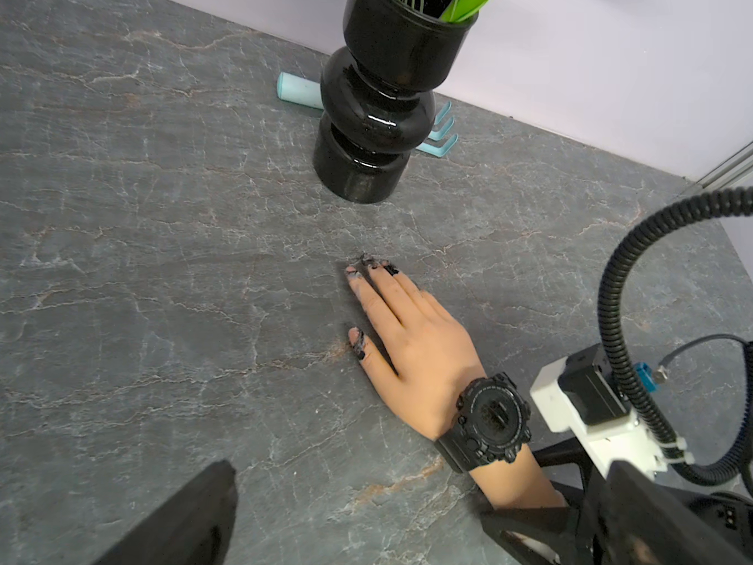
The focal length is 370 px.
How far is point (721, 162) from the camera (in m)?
0.71
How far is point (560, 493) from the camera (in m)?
0.25
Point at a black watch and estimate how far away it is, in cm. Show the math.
Position in the image: (486, 438)
Opposite edges: (453, 470), (516, 389)
Apparent size = √((516 − 453)² + (470 − 389)²) = 103 px
Actual size ≈ 6.8 cm
Distance = focal length × actual size / apparent size = 370 × 6.8 / 103 = 24.4 cm
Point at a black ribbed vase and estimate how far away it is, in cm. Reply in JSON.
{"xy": [382, 74], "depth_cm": 27.6}
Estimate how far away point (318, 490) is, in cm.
25.5
